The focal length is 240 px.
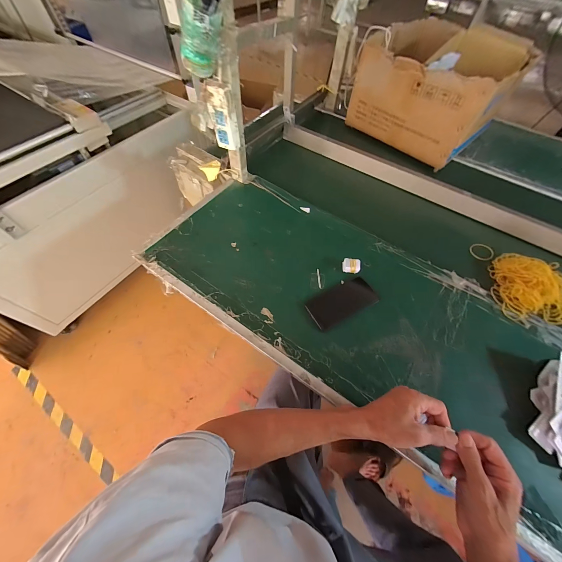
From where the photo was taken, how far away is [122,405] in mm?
1060

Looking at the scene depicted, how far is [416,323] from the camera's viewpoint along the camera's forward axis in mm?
533

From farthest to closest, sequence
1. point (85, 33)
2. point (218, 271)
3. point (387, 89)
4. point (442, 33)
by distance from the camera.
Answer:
point (85, 33)
point (442, 33)
point (387, 89)
point (218, 271)

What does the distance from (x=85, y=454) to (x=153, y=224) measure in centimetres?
99.8

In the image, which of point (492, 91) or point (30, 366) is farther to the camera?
point (30, 366)

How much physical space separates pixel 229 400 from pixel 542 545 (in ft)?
3.202

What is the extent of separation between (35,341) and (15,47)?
1.424m

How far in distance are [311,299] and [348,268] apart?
120 millimetres

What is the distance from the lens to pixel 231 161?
2.327 feet

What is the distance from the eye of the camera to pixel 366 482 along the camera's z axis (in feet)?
2.493

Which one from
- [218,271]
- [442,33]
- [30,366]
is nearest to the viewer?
[218,271]

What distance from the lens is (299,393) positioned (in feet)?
1.952

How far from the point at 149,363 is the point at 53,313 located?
0.438 meters

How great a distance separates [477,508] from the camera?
305 millimetres

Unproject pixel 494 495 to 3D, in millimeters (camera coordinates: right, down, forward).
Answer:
(264, 265, 302)

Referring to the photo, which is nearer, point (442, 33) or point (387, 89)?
point (387, 89)

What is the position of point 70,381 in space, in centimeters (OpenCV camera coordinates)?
(-94.8, 45.1, 109.8)

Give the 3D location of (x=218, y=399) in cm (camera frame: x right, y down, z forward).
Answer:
(-28.3, 53.3, 109.8)

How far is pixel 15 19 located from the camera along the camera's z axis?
1.317 meters

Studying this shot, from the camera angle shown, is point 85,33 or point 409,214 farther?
point 85,33

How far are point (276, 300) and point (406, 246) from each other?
511mm

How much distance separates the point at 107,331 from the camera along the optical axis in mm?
1230

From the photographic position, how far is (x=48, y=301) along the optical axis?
3.216ft
